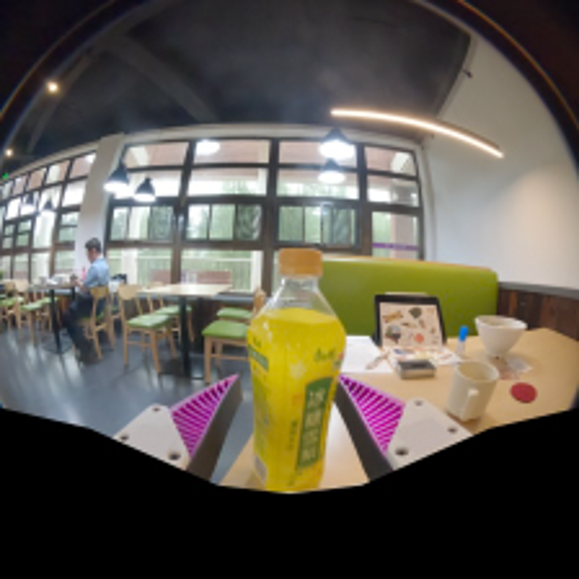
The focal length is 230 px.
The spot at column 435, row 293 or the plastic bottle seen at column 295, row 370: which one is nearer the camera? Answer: The plastic bottle seen at column 295, row 370
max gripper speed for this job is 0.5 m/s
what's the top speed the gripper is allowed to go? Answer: the gripper can go up to 0.5 m/s.
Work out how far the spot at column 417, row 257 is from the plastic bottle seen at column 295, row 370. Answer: 12.1 feet
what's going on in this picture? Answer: a gripper is around a bottle of yellow drink at a table in a cafe-like room with wooden chairs, big windows and a person sitting off to the left.
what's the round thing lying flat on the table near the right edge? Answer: it's a flat red disc that looks like a coaster.
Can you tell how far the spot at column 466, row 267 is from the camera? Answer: 3.8 feet
